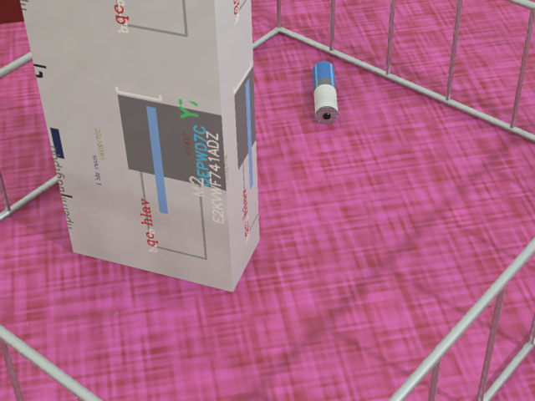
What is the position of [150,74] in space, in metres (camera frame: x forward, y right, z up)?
(0.447, -0.052, 0.056)

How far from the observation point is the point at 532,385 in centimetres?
47.8

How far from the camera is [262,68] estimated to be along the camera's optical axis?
2.229ft

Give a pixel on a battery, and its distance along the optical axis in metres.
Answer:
(324,93), 0.633 metres

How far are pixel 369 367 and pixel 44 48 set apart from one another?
8.49 inches

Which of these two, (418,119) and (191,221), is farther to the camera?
(418,119)

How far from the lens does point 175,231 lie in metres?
0.511

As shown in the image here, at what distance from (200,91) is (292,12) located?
30.5cm

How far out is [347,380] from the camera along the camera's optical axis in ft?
1.584

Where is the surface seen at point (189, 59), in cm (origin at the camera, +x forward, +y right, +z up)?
(43.4, -3.4, 6.1)

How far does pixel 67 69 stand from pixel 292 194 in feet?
0.562

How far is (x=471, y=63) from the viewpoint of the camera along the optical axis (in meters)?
0.679

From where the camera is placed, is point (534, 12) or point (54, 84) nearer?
point (54, 84)

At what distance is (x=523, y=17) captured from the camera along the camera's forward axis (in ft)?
2.363

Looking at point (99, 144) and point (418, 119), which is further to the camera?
point (418, 119)

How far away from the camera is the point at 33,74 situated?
68.0cm

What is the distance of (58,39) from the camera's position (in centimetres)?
45.3
